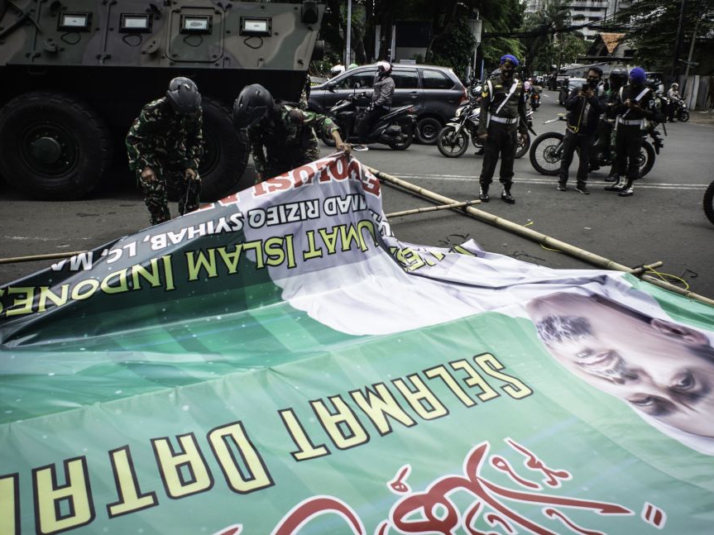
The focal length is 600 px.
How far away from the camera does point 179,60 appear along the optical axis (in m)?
7.36

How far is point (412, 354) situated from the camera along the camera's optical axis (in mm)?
3340

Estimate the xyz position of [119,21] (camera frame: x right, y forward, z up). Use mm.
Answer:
(-2888, 7403, 3000)

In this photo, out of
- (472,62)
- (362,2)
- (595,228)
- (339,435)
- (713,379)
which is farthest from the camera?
(472,62)

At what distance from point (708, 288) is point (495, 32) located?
40.8 metres

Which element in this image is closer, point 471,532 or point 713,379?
point 471,532

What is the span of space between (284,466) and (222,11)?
6673mm

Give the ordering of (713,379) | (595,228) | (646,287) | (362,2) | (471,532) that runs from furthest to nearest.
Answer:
1. (362,2)
2. (595,228)
3. (646,287)
4. (713,379)
5. (471,532)

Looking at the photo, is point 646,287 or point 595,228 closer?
point 646,287

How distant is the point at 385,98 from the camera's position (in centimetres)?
1210

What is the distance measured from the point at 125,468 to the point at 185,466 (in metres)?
0.23

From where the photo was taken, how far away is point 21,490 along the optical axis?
7.36ft

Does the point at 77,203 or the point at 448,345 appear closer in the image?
the point at 448,345

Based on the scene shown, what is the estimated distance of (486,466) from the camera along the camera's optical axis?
253cm

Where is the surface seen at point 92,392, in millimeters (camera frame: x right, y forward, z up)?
(-1232, 2836, -582)

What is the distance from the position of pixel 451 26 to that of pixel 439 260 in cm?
3054

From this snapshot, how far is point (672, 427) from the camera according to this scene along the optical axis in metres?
2.87

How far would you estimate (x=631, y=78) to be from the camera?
847 centimetres

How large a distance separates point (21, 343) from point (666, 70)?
35552mm

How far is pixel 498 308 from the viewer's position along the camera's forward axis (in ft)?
12.8

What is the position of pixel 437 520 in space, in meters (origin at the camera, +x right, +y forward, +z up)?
(0.30, 2.25, -0.95)

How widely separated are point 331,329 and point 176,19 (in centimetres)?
558

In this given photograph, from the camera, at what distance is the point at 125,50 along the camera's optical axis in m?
7.30
